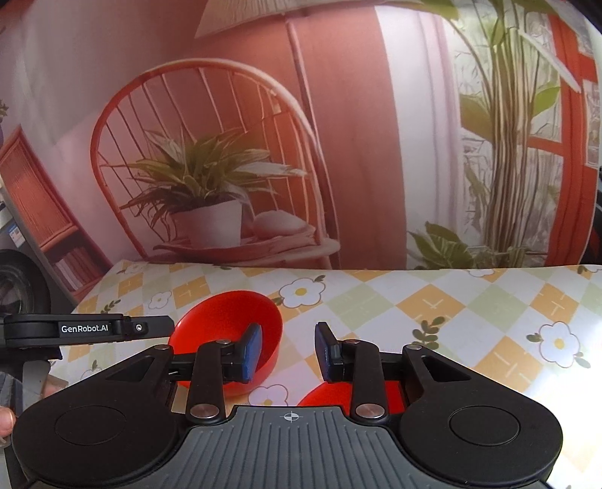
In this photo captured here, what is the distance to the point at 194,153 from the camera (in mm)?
395

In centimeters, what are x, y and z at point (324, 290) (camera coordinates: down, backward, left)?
(3.4, -33.6, -4.4)

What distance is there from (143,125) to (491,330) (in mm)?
526

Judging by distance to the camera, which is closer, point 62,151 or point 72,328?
point 72,328

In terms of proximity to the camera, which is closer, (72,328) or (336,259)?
(72,328)

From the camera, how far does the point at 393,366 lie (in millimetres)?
87

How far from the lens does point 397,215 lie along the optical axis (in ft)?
1.343

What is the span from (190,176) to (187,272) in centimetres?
15.8

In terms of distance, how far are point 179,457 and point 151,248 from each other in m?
0.592

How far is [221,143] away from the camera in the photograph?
378 millimetres

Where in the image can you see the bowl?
[231,335]

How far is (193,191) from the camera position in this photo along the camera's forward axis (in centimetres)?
44.7

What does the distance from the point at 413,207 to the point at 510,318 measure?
9.02 inches

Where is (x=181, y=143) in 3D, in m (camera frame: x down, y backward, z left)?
(-0.183, -0.383, 0.163)

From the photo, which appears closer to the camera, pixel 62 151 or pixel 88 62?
pixel 88 62

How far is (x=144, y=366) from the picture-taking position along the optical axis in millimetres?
77

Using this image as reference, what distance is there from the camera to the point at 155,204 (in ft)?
1.549

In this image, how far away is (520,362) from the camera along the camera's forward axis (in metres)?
0.180
